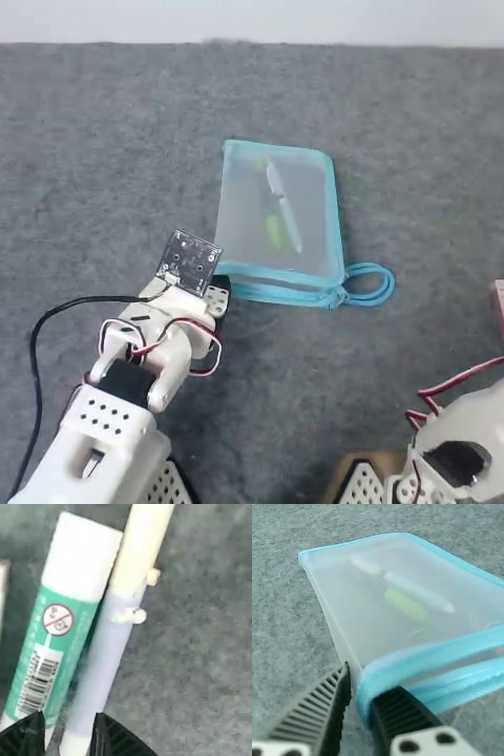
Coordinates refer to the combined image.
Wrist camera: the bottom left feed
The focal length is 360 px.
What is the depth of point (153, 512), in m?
0.109
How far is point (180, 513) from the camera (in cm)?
11.9
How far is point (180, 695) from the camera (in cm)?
14.6
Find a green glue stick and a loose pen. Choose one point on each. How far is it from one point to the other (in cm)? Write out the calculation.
Green glue stick: pixel (61, 620), depth ≈ 11.7 cm
Loose pen: pixel (121, 612), depth ≈ 12.3 cm
Gap across the image ≈ 2.0 cm
Depth gap = 12.3 − 11.7 = 0.6 cm
Straight-line distance = √(gap across the image² + depth gap²) = √(2.0² + 0.6²) = 2.1 cm
